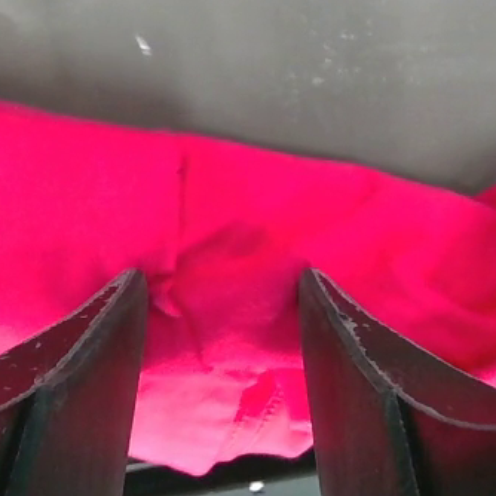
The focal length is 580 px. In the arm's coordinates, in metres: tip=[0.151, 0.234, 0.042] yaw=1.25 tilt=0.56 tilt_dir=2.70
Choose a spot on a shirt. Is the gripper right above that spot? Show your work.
Shirt: pixel (229, 256)
Going straight down, the gripper lands at: (221, 276)
Offset right in the picture: about 0.003 m
Offset up in the picture: about 0.004 m
Picture right, in the arm's axes = (cos(yaw), sin(yaw)) = (cos(1.25), sin(1.25)) = (0.315, 0.949)
Picture up, in the arm's axes = (-sin(yaw), cos(yaw)) = (-0.949, 0.315)
Move = offset right * picture right + offset up * picture up = 0.003 * (0.315, 0.949) + 0.004 * (-0.949, 0.315) = (-0.003, 0.004) m
New position = tip + move = (0.151, 0.234) + (-0.003, 0.004) = (0.148, 0.238) m
Distance to move = sqrt((-0.003)^2 + 0.004^2) = 0.005 m
Lined up (within 0.02 m)? 0.005 < 0.02, so yes
